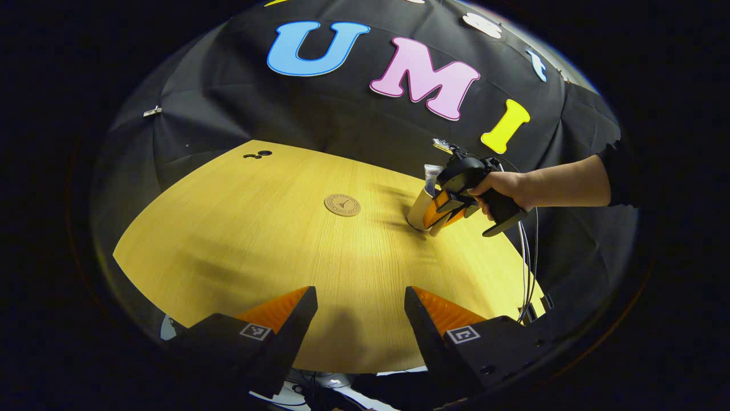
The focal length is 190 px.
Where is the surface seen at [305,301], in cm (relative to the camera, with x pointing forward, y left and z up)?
(12.2, 4.7, -8.1)

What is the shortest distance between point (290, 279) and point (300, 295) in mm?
129

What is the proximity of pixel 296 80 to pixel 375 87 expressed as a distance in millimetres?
269

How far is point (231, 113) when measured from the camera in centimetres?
46.0

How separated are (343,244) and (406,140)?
0.51 meters

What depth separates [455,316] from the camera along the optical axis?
0.298ft

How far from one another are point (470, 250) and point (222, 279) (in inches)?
22.02

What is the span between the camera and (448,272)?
33.6 centimetres

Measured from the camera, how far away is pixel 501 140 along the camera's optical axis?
1.894 ft

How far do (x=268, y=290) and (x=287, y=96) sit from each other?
648mm

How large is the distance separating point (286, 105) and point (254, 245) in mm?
552

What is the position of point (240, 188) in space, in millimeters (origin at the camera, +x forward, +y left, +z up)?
(362, 298, 60)

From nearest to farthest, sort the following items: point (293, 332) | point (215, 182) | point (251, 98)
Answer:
point (293, 332), point (215, 182), point (251, 98)

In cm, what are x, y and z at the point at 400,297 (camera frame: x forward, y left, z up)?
(26.1, -5.7, -16.1)

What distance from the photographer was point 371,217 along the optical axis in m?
0.44

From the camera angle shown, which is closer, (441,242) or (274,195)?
(274,195)

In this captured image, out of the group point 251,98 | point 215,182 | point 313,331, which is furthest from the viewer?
point 251,98

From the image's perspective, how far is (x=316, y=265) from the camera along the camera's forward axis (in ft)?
0.90

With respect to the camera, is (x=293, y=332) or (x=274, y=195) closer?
(x=293, y=332)

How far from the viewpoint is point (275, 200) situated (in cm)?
37.2

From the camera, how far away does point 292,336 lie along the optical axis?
0.258ft

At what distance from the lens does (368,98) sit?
0.51 meters

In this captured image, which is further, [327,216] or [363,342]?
[327,216]
